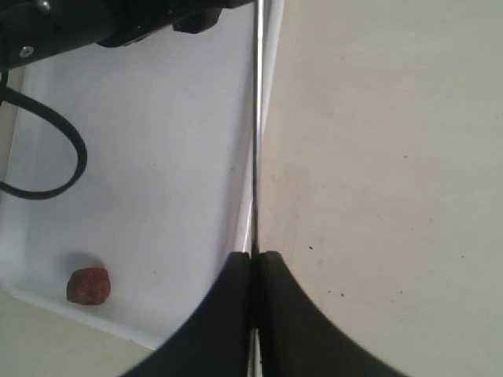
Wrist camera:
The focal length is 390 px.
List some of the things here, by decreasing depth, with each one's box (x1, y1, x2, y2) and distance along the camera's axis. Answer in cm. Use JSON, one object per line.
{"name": "white tray", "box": [0, 5, 253, 348], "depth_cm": 23.9}
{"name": "dark red lump", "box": [66, 267, 111, 306], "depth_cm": 23.4}

